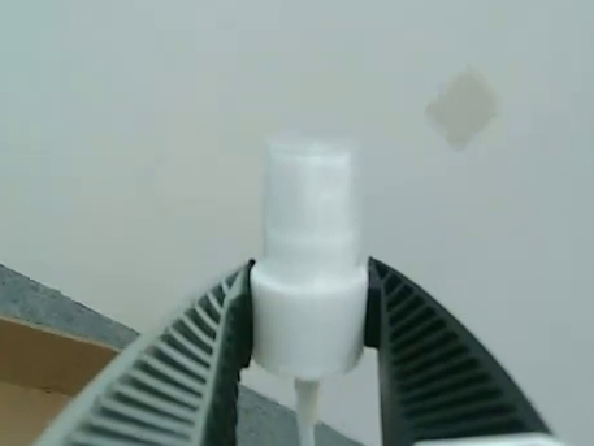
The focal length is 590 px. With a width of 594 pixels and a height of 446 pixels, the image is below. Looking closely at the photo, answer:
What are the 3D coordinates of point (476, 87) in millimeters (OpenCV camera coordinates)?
(189, -143, 603)

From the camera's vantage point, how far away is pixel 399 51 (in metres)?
0.58

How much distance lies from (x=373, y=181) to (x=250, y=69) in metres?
0.17

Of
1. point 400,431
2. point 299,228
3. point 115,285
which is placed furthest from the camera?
point 115,285

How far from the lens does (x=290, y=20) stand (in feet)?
1.84

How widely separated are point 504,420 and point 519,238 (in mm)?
619

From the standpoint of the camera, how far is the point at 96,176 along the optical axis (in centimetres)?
57.6

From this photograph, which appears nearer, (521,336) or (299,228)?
(299,228)

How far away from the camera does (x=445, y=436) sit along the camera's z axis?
3.35 inches

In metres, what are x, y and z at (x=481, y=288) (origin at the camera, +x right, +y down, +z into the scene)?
(0.215, 0.076, 0.675)

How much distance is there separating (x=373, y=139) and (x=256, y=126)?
0.403 ft

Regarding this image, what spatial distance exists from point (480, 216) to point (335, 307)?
0.56m

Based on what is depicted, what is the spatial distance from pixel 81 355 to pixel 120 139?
0.651 ft

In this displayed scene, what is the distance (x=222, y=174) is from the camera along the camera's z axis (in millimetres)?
589

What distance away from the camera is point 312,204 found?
12.1cm

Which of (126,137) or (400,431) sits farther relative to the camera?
(126,137)

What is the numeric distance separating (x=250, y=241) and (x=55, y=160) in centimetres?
20.0

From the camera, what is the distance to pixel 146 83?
0.55 m

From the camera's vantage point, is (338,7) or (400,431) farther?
(338,7)

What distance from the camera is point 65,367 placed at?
0.49 m

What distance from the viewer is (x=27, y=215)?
1.910 ft

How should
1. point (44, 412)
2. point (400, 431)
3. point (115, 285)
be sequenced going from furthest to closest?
point (115, 285) > point (44, 412) > point (400, 431)

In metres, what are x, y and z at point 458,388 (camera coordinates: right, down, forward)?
(0.026, 0.026, 0.093)
